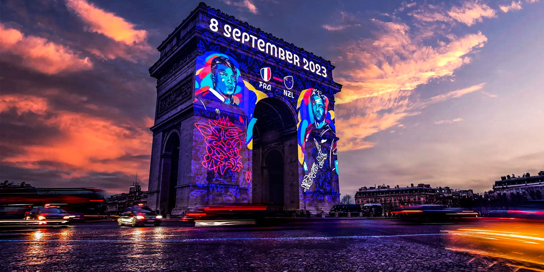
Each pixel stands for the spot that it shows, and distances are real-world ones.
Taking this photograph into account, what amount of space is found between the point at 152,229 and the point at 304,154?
23.4m

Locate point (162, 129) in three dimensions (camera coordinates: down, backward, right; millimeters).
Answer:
(-758, -34500, -12171)

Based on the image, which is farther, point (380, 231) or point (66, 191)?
point (66, 191)

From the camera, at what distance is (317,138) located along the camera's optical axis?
38.3 m

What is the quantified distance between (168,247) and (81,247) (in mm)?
2170

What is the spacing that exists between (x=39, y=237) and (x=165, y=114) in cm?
2446

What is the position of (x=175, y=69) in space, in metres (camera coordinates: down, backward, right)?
(-7.33, -34.31, -10.75)

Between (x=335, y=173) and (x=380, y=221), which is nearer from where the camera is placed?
(x=380, y=221)

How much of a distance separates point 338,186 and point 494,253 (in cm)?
3235

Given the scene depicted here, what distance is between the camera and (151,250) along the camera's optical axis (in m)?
7.18

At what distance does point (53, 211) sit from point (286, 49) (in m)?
28.4

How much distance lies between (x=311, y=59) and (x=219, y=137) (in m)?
18.1

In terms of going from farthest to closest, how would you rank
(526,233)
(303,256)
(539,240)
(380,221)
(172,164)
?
(172,164) → (380,221) → (526,233) → (539,240) → (303,256)

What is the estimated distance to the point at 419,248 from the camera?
7445mm

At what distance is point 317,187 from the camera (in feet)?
119

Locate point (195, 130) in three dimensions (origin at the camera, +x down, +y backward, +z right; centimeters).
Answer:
(-50, -2848, -700)

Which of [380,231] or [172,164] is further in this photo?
[172,164]

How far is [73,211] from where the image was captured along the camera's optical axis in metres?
27.8

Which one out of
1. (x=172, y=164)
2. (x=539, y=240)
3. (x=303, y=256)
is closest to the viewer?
(x=303, y=256)

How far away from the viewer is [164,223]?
22.2 metres

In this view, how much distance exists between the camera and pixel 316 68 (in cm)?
4097

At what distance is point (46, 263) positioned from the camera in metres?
5.55

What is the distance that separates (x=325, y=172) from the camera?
3791cm
